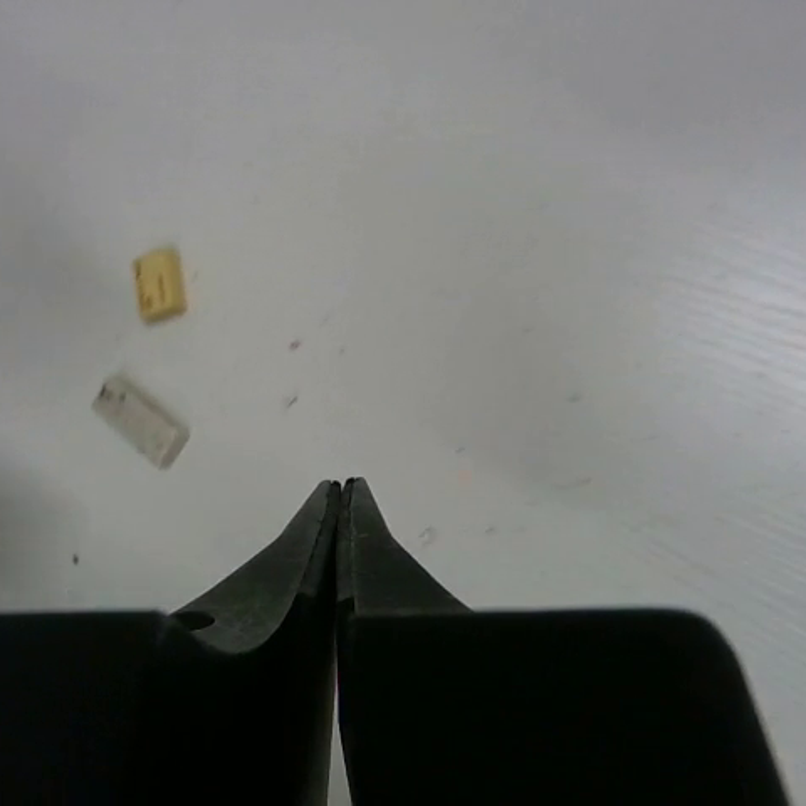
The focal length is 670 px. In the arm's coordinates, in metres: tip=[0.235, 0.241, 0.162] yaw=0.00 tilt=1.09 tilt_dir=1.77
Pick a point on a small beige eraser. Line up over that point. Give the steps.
Small beige eraser: pixel (157, 269)
Where the gripper would land: (475, 507)
Offset right in the picture ~ -0.151 m
Offset up in the picture ~ 0.122 m
Picture right, in the arm's axes = (cos(yaw), sin(yaw)) = (cos(0.00), sin(0.00)) = (1.000, 0.000)
Picture up, in the arm's axes = (-sin(yaw), cos(yaw)) = (0.000, 1.000)
Move = offset right * picture right + offset up * picture up = -0.151 * (1.000, 0.000) + 0.122 * (0.000, 1.000) = (-0.151, 0.122) m
Target = tip + move = (0.235, 0.241) + (-0.151, 0.122) = (0.084, 0.363) m
Length of the move = sqrt((-0.151)**2 + 0.122**2) = 0.194 m
Lined up before moving (within 0.02 m)? 0.194 >= 0.02, so no
